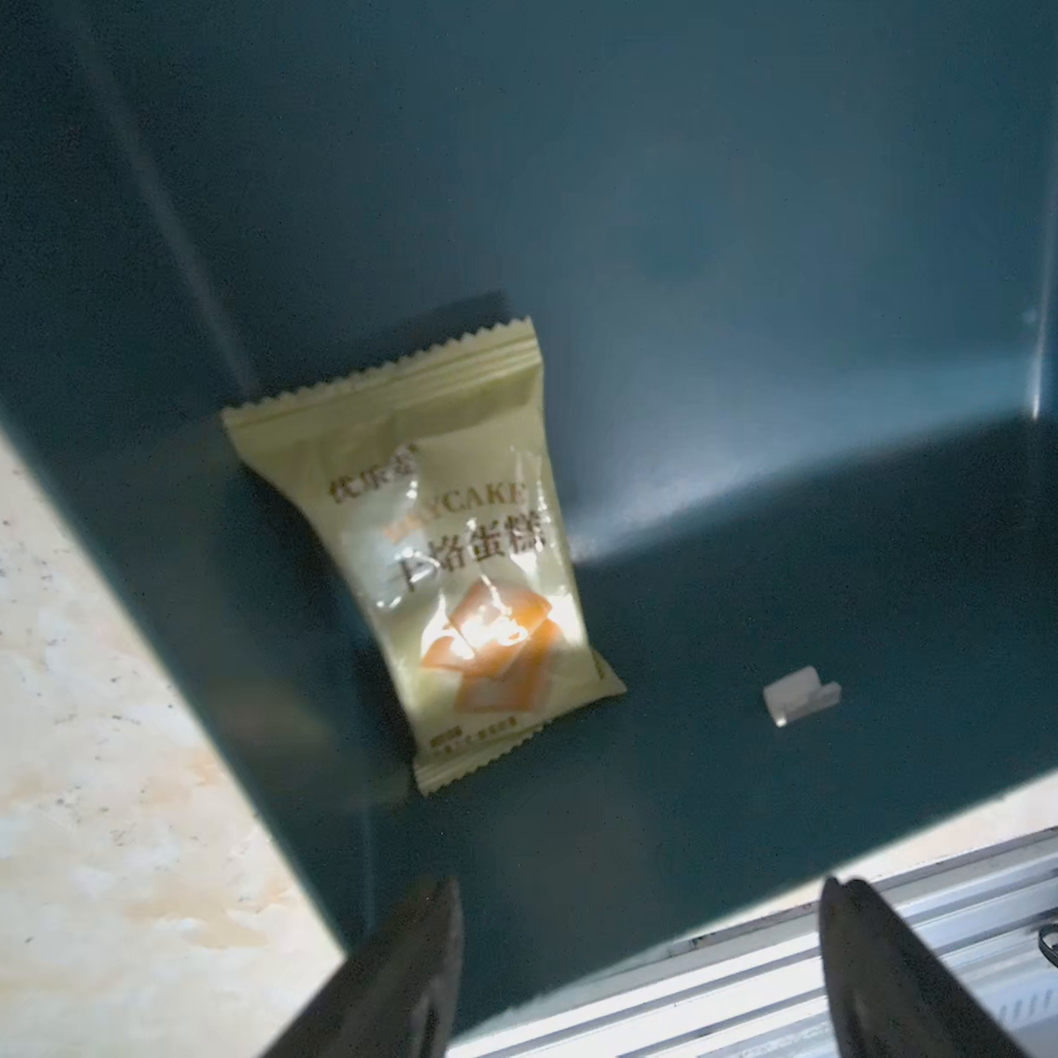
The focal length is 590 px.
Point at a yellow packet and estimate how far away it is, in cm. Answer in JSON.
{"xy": [406, 453], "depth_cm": 13.4}
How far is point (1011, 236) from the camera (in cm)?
16.1
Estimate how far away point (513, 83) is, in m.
0.13
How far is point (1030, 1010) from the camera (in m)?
0.37
